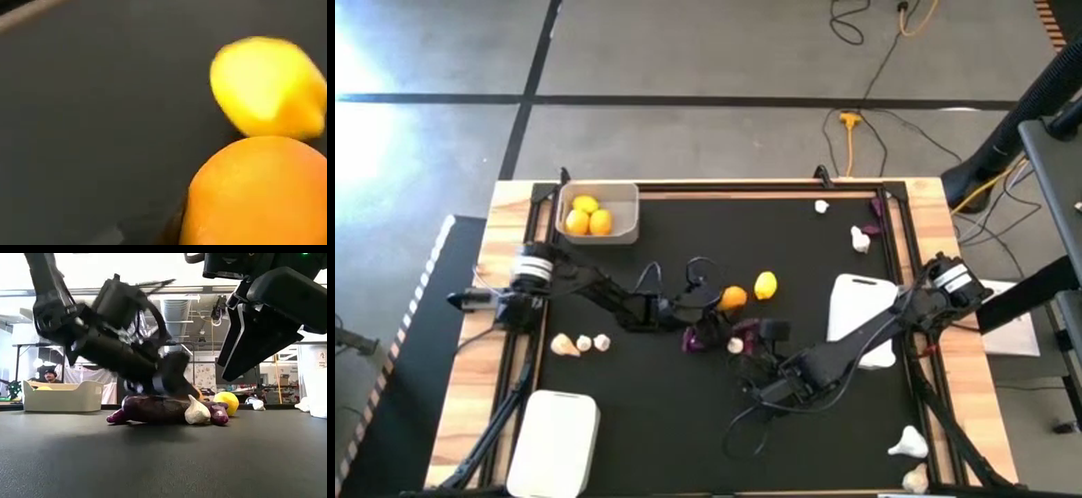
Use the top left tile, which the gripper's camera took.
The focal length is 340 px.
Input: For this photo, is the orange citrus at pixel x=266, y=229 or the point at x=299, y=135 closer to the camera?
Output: orange citrus at pixel x=266, y=229
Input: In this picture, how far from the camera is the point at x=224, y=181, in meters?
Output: 0.09
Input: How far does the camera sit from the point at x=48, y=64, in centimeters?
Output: 28
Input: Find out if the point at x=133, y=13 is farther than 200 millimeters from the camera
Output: Yep.
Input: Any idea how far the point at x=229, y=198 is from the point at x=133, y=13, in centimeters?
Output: 27
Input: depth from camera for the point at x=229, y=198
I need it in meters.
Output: 0.08
